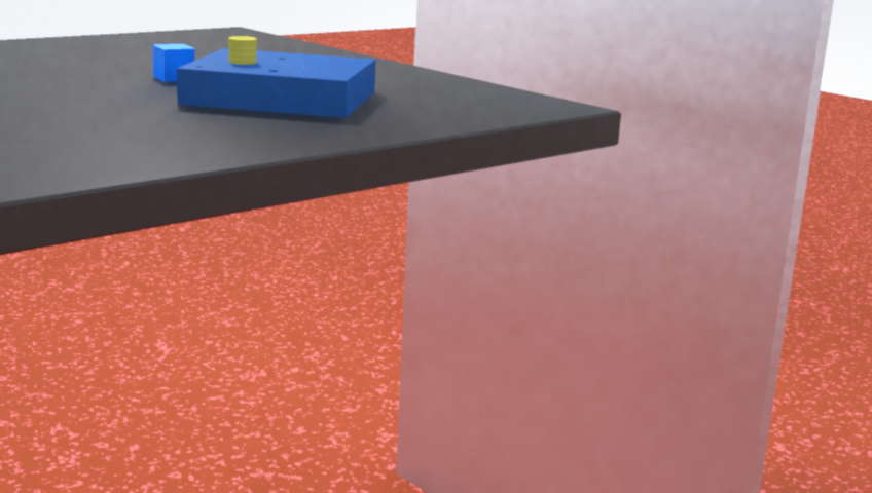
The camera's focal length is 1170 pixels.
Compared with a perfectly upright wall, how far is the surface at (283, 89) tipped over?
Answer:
0 deg
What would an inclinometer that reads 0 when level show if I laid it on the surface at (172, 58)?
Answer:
90 deg
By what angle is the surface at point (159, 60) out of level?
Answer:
90 deg
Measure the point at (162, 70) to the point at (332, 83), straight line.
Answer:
19.7 cm
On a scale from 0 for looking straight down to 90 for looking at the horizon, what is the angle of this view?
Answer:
72 deg
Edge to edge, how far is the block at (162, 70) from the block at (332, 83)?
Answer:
2.4 cm
